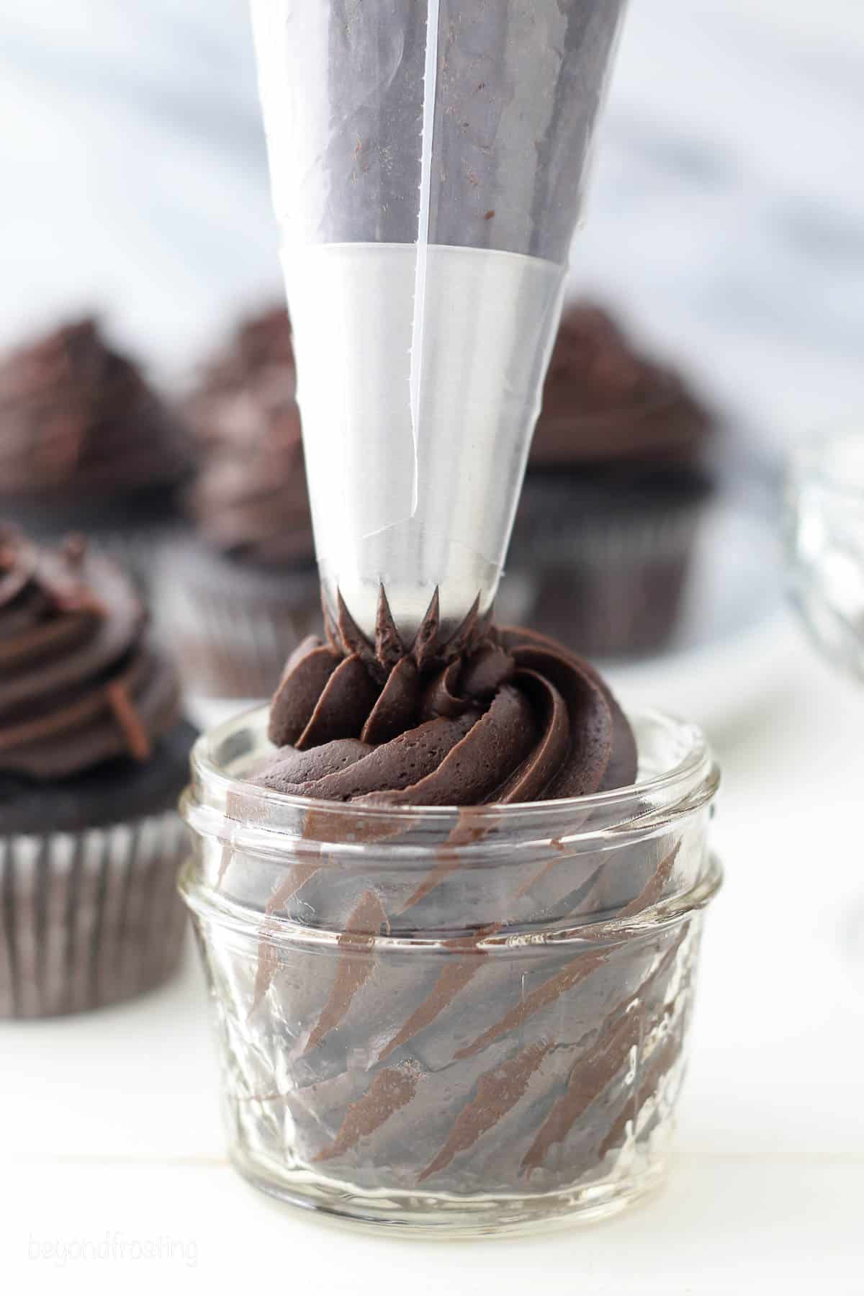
Taking depth into account, the jar rim at (653, 790) and the chocolate frosting swirl at (443, 717) are 0.029 m apart.
The actual length of the chocolate frosting swirl at (443, 717) is close to 0.047 m.
Along its longest axis, the jar rim measures 0.069 m.
From the lens, the jar rim is about 0.287 m away.
